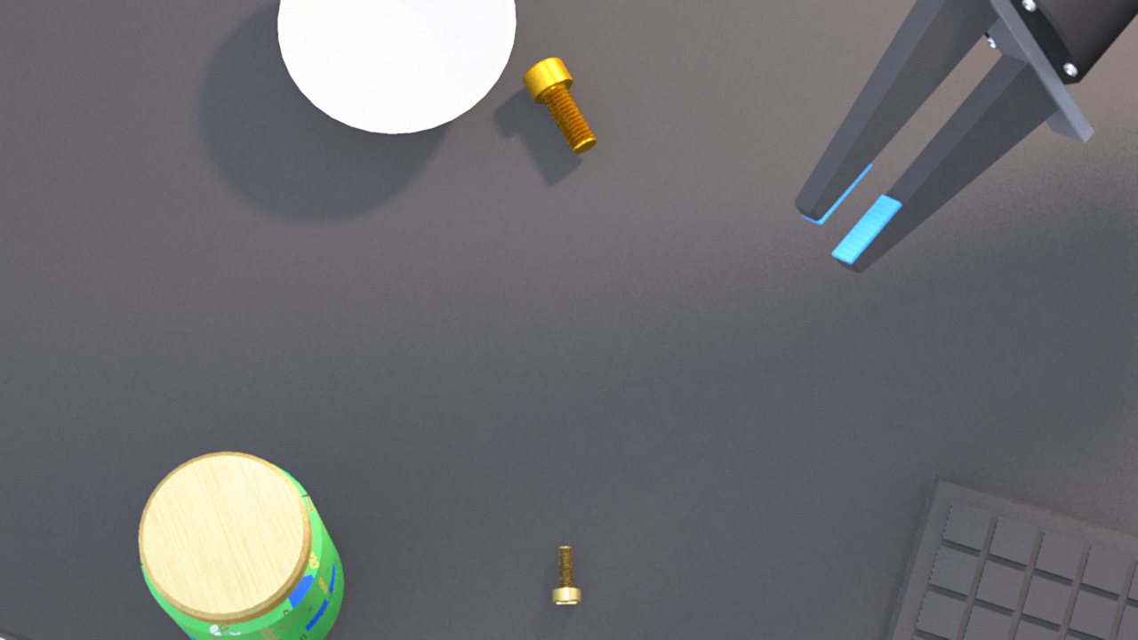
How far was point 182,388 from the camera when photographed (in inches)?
42.25

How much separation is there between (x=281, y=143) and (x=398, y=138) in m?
0.050

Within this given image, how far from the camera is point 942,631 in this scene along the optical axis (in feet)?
3.356

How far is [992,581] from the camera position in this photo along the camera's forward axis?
3.374ft

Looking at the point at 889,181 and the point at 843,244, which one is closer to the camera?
the point at 843,244

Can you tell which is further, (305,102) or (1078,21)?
(305,102)

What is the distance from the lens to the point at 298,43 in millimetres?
1094

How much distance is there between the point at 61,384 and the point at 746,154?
11.89 inches

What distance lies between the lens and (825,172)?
88.3cm

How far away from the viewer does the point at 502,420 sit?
1067 mm

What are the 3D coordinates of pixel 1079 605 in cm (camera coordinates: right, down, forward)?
(20.2, 11.3, 102.5)

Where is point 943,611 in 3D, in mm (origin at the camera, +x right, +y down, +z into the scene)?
(148, 115, 1025)

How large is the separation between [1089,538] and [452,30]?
34.2 cm

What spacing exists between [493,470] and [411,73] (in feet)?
0.580

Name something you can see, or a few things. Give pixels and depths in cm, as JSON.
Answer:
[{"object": "jar", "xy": [239, 552], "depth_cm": 94.1}]

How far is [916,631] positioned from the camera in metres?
1.026

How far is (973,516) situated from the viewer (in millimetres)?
1036
